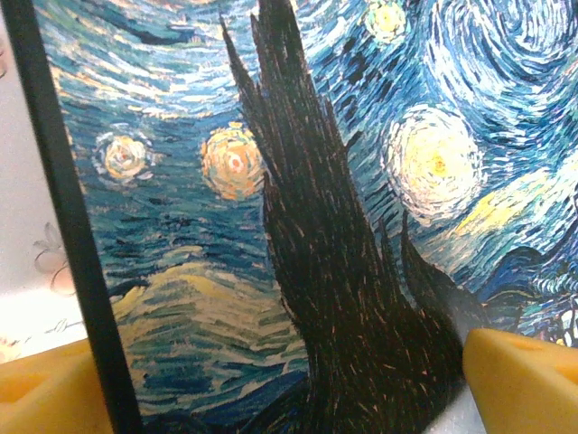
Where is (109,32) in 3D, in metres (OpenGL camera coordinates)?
(-0.036, 0.037, -0.069)

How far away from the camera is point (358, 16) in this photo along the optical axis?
8.4cm

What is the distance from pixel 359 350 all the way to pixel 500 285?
45mm

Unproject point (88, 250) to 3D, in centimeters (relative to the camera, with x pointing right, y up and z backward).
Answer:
(-4.1, -0.6, -7.0)

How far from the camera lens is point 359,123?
0.086m

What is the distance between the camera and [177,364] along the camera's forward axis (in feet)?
0.247

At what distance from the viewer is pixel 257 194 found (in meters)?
0.080

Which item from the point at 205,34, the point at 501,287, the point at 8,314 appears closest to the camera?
the point at 205,34

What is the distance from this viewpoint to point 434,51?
3.63 inches

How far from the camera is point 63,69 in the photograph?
0.216 ft

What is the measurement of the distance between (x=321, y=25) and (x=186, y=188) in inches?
1.93

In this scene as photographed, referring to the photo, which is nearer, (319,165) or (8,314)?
(319,165)

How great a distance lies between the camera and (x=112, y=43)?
6.9 cm

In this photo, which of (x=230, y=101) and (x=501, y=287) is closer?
(x=230, y=101)

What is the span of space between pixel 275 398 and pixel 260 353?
1.2 cm

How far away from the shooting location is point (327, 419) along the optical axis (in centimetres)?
8.6

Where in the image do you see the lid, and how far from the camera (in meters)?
(298,227), 0.083 meters

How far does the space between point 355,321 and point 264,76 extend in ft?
0.205
